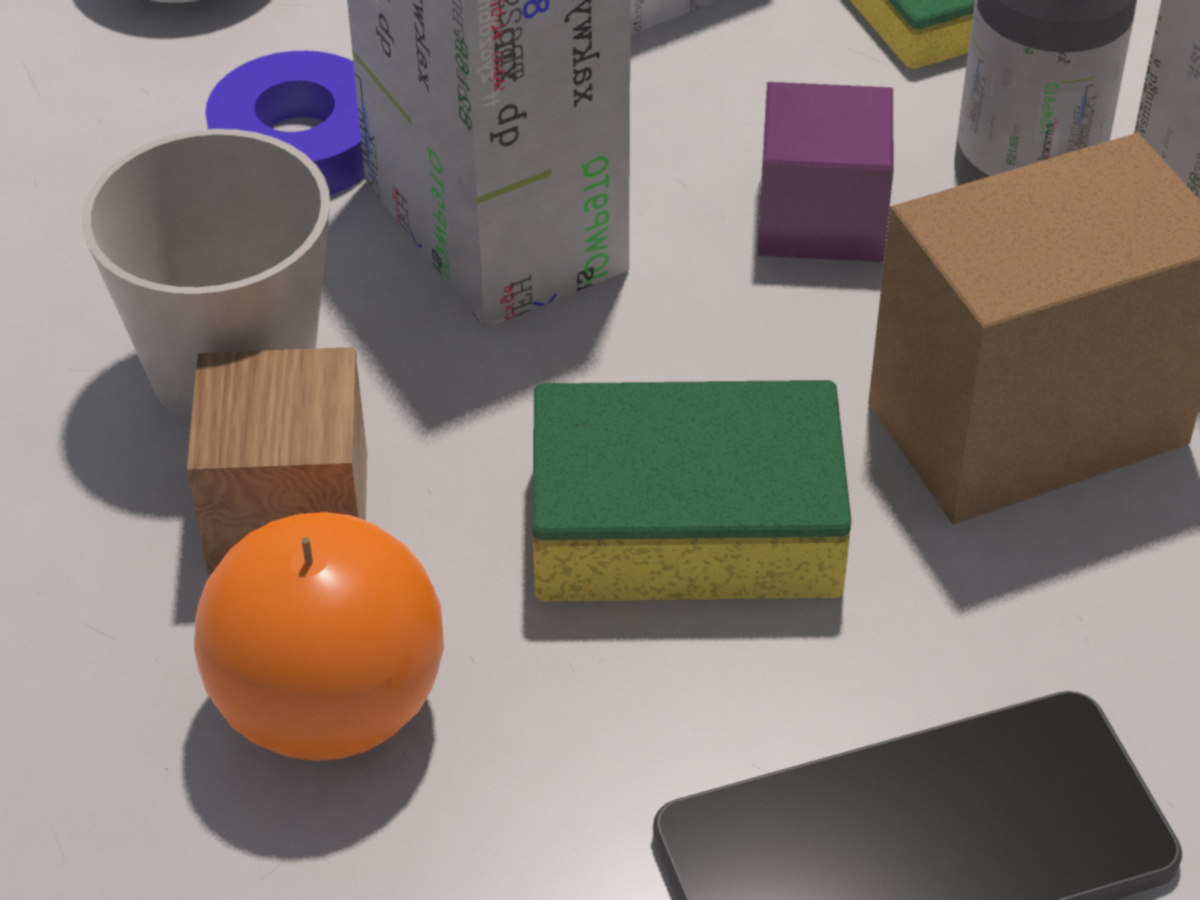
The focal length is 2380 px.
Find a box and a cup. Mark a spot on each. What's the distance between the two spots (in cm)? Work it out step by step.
Box: pixel (1040, 326), depth ≈ 76.1 cm
Cup: pixel (210, 238), depth ≈ 86.7 cm
Difference across the image ≈ 28.5 cm
Depth difference = 86.7 - 76.1 = 10.6 cm
Distance = sqrt(difference across the image^2 + depth difference^2) = sqrt(28.5^2 + 10.6^2) = 30.4 cm
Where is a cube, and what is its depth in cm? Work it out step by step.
Position in the image: (826, 171)
Edges: (823, 258), (831, 84)
Apparent size = sqrt((831 - 823)^2 + (258 - 84)^2) = 174 px
Physical size ≈ 6.6 cm
Depth = focal length * physical size / apparent size = 2380 * 6.6 / 174 = 90.3 cm
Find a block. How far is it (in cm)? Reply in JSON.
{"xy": [274, 441], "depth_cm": 77.6}
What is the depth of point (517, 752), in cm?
75.7
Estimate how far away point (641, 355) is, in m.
0.877
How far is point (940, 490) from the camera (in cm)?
82.0
